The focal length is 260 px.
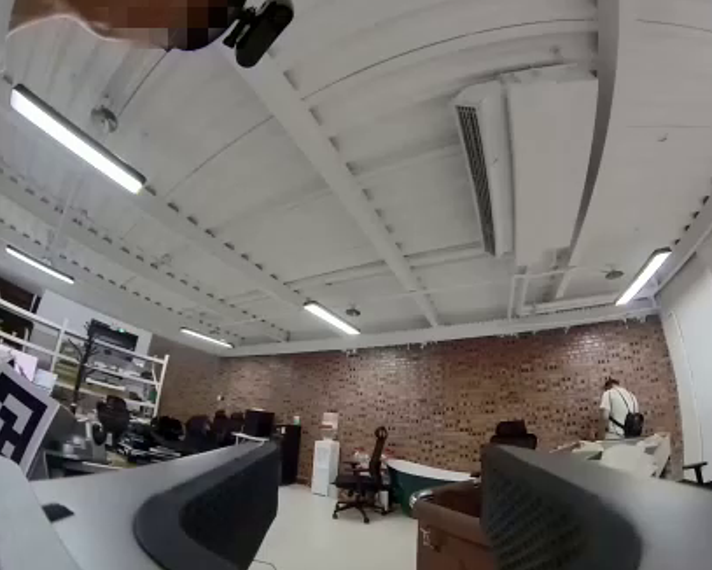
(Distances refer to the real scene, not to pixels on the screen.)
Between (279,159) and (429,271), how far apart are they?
80.74 inches

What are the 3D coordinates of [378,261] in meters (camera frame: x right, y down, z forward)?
(0.259, -0.274, 3.025)

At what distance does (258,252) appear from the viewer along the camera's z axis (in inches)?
119.38

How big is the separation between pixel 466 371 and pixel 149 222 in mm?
4569

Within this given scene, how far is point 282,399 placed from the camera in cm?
493.8

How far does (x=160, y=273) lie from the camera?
11.616 feet

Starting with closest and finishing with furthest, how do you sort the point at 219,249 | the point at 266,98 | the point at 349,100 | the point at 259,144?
1. the point at 266,98
2. the point at 349,100
3. the point at 259,144
4. the point at 219,249

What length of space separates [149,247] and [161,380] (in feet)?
9.59

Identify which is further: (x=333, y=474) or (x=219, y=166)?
(x=333, y=474)

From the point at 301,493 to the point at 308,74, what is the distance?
16.092ft

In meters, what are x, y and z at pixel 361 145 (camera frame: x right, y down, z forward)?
(0.025, -0.978, 1.761)

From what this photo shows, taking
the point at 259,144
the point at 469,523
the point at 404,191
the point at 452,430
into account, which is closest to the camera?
the point at 469,523

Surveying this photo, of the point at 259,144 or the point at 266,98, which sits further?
the point at 259,144

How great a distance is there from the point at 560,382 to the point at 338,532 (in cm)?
342.1

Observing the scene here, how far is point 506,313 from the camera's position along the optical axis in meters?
3.77

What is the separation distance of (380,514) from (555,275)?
3.83 meters

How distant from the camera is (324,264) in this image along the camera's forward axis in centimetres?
316.4

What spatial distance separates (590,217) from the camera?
171.2 centimetres

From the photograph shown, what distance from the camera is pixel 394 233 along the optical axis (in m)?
2.55

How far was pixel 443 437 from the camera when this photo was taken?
3.31 meters

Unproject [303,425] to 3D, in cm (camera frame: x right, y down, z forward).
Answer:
(-101.1, 258.7, 445.5)

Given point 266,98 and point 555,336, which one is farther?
point 555,336

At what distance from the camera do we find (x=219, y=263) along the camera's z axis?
3281 millimetres
